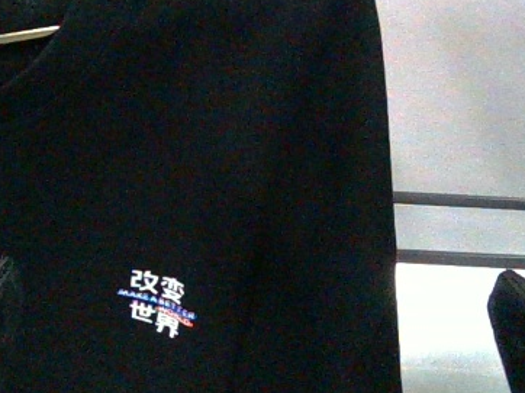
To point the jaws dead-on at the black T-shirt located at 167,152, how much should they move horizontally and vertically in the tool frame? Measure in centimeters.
It's 2.4 cm to the left and 6.4 cm down.
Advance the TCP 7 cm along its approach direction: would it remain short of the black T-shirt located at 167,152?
yep
